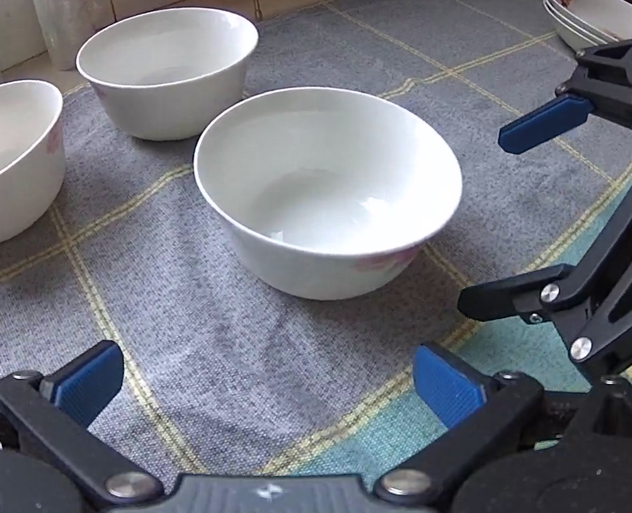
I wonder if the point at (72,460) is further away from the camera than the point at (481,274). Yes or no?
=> No.
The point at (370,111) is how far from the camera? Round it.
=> 9 in.
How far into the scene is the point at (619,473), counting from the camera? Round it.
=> Estimated at 2 in.
